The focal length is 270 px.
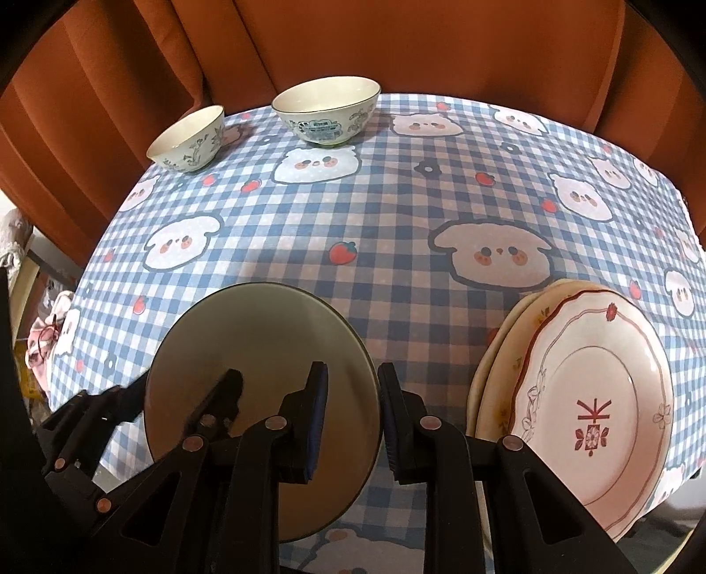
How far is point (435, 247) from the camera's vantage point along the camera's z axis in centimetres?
21.2

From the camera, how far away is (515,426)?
10.3cm

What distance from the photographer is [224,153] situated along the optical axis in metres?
0.33

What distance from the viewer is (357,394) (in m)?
0.11

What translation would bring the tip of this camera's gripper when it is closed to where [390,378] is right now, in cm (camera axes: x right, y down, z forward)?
(1.4, -0.7, -2.8)

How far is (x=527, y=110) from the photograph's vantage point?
0.31 metres

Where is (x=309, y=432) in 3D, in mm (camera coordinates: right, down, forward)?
(-13, 39, 74)

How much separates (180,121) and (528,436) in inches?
20.84

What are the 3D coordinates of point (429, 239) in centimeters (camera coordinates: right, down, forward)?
(6.5, -5.3, 21.7)

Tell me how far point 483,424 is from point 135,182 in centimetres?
75.2

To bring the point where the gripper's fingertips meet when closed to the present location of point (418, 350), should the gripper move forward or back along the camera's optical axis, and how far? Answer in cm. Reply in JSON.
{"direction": "forward", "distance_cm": 5.0}

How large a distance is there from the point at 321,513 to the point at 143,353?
22.1cm

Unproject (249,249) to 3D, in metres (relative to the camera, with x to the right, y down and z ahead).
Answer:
(-0.093, -0.049, 0.234)

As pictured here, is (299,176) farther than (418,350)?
Yes

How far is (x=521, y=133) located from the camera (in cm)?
29.0

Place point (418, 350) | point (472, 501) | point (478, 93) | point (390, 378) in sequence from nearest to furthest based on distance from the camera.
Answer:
point (472, 501)
point (390, 378)
point (418, 350)
point (478, 93)

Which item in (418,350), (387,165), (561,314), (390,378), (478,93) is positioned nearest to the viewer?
(390,378)

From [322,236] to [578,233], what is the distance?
267 millimetres

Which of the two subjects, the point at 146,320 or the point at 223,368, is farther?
the point at 146,320

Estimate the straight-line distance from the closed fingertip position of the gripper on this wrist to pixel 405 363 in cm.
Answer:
5.9

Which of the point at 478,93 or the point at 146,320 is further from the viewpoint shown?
the point at 478,93

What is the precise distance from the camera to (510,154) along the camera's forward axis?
10.49 inches

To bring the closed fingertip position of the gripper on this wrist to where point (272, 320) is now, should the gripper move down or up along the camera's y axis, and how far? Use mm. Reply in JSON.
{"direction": "up", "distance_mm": 27}

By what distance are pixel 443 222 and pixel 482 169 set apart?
0.11 metres

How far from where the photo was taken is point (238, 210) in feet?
0.86

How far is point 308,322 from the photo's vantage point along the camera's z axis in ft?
0.42

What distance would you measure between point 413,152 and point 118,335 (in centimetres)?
39.2
